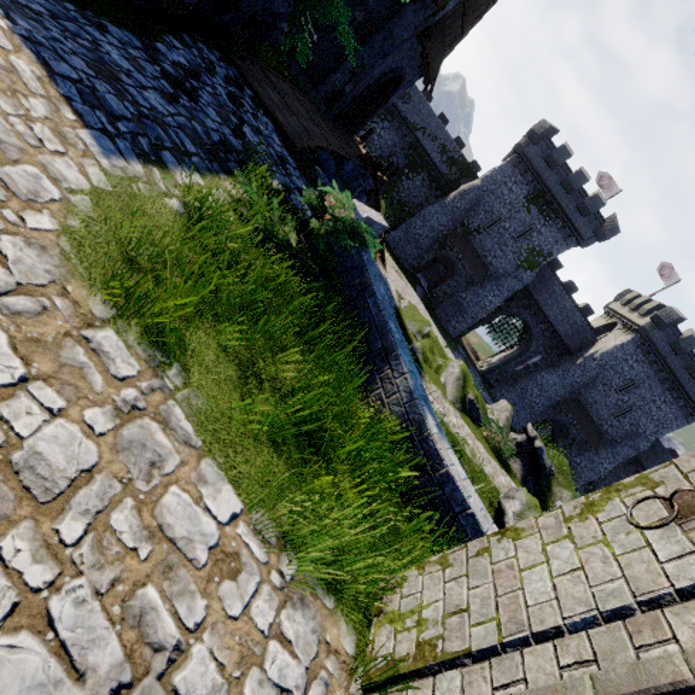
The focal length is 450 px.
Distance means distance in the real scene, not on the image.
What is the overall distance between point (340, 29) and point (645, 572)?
1192 centimetres

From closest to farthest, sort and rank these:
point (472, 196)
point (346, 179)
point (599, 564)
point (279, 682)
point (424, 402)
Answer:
point (279, 682)
point (599, 564)
point (424, 402)
point (346, 179)
point (472, 196)

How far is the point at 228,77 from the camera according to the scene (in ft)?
28.7

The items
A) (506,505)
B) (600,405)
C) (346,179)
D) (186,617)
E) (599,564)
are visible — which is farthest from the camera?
(600,405)

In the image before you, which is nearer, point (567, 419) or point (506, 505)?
point (506, 505)

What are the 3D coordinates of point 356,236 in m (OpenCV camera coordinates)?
(0.10, -1.55, 6.25)

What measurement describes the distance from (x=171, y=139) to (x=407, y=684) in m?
5.55

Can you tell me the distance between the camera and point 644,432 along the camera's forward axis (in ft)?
150

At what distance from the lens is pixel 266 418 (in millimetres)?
3528

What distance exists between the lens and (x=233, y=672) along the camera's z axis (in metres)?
2.33

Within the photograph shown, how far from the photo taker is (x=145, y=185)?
4156mm

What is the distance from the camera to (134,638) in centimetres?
201

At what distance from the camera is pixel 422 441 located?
17.0ft

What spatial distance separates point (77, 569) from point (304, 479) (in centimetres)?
198

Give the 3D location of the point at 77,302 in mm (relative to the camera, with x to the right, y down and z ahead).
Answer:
(-1703, -290, 2733)

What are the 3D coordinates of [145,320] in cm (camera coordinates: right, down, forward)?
(-142, -19, 308)

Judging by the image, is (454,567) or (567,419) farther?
(567,419)

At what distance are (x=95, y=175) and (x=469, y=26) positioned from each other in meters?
24.1

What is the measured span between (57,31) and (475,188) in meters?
41.9

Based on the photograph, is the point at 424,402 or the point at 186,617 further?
the point at 424,402

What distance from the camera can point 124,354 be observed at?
9.28 feet

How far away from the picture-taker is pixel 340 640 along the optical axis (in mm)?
3108

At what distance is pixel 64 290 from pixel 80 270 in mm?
241
